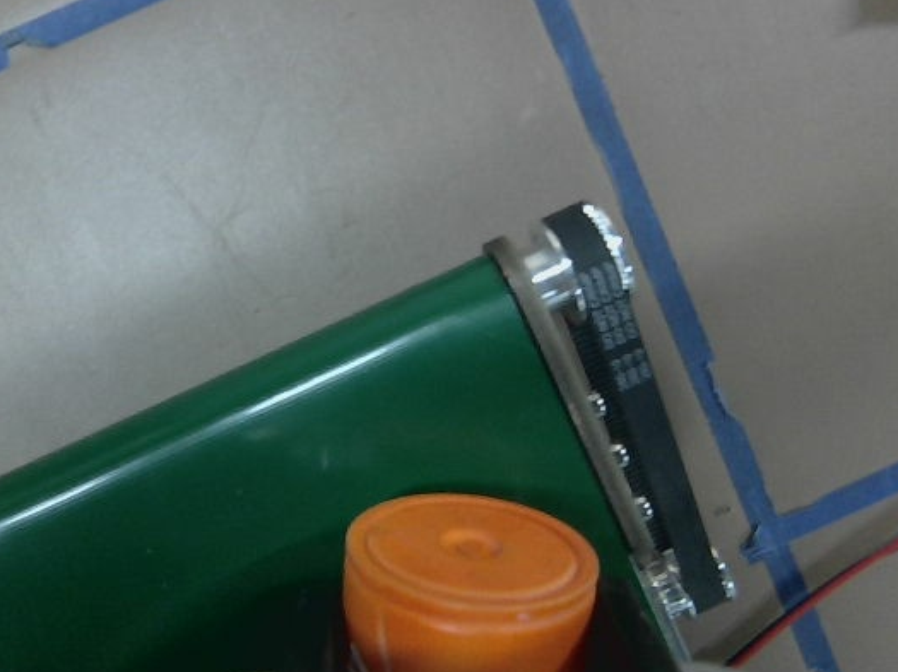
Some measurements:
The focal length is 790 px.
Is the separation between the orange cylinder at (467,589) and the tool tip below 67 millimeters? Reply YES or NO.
YES
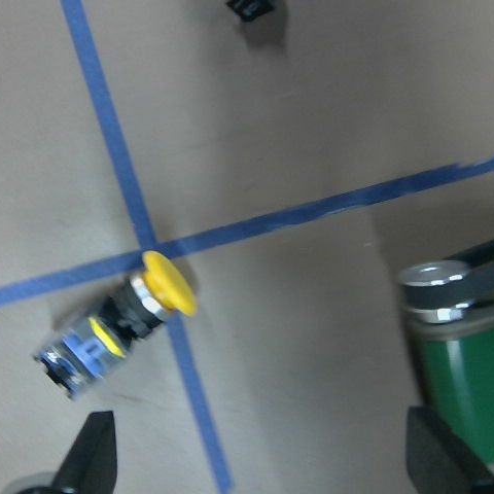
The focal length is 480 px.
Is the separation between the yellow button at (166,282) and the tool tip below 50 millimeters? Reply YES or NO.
NO
